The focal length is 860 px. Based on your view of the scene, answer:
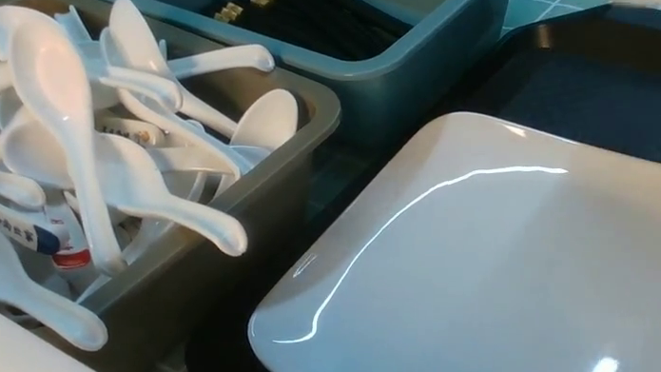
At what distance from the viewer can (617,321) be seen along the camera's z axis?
1.459 ft

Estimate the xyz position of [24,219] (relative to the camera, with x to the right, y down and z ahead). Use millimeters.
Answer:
(-156, 18, 468)

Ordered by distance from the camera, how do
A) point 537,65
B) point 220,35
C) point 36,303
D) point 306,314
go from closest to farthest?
point 36,303 → point 306,314 → point 220,35 → point 537,65

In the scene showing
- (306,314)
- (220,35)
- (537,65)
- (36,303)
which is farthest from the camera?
(537,65)

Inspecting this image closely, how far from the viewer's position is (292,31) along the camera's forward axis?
0.718 meters

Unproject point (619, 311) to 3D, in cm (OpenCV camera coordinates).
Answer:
(15.7, 6.8, 45.0)

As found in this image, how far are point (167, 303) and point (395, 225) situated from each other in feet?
0.485

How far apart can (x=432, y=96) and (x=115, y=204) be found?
0.795 ft

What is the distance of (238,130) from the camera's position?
0.525 m

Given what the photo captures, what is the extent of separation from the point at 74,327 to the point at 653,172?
1.116 ft

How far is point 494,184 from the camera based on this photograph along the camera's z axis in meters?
0.541

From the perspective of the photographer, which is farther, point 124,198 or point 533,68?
point 533,68

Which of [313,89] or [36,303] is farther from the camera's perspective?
[313,89]

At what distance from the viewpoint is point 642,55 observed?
2.038 ft

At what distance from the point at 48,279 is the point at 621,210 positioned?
1.065 ft

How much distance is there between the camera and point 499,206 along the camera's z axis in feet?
1.725

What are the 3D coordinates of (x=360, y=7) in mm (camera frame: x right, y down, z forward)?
(26, -147, 719)

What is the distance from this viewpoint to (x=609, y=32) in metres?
0.633

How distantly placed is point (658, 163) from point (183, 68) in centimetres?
30.9

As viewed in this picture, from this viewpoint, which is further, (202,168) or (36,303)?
(202,168)

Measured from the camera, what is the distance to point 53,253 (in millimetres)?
467

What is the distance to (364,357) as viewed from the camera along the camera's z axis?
45.6cm

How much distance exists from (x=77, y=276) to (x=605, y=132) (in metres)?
0.347
